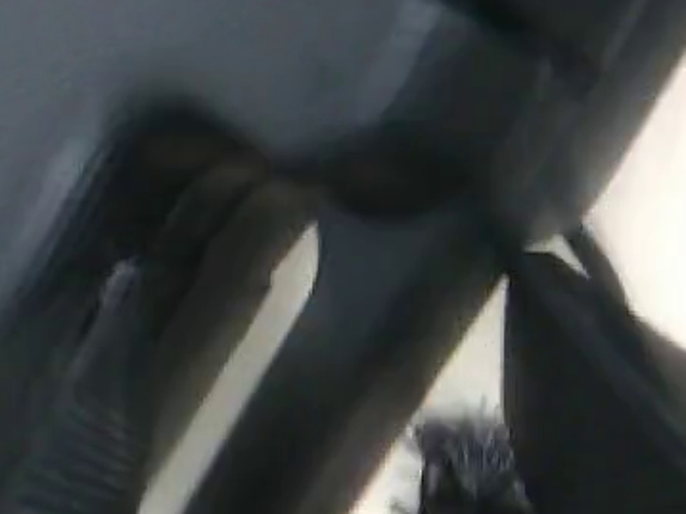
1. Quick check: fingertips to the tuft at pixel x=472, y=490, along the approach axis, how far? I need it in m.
0.107 meters.
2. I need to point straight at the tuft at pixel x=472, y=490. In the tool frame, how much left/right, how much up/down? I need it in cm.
Right: 4.2 centimeters; down: 11.4 centimeters.
